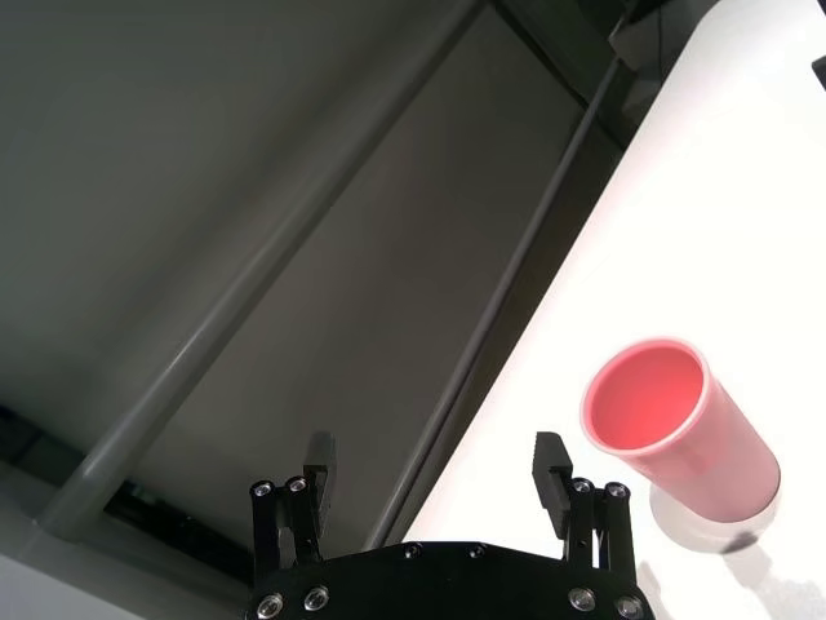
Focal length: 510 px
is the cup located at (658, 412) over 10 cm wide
No.
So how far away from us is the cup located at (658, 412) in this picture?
About 270 mm.
